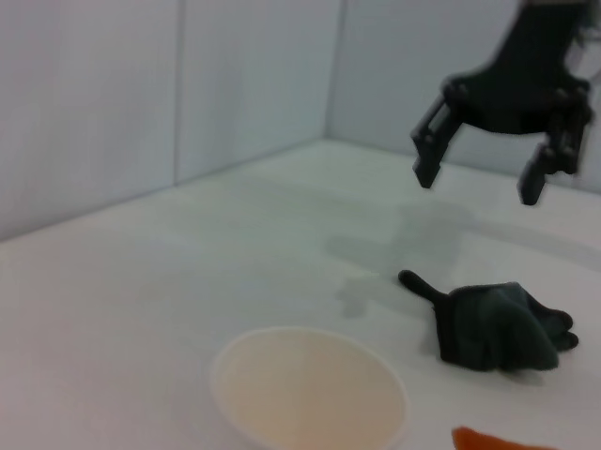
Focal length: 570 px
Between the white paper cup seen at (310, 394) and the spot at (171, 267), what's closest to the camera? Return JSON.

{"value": "white paper cup seen at (310, 394)"}

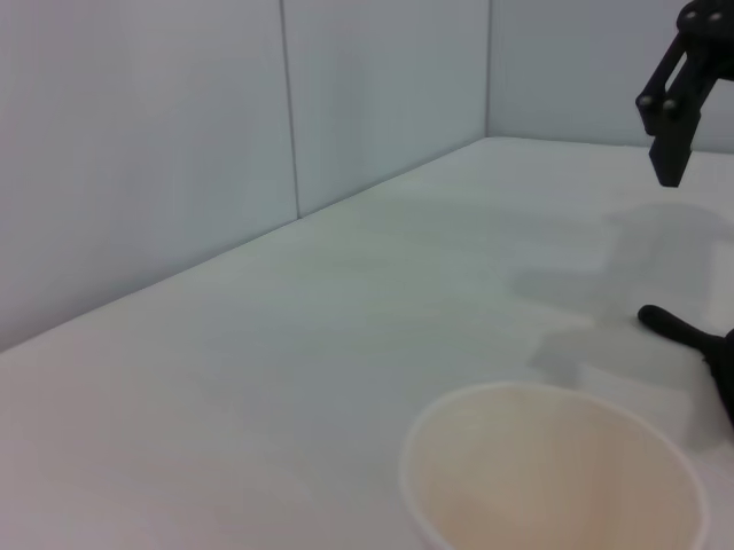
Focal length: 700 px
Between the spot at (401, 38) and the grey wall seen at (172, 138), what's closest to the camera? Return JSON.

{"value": "grey wall seen at (172, 138)"}

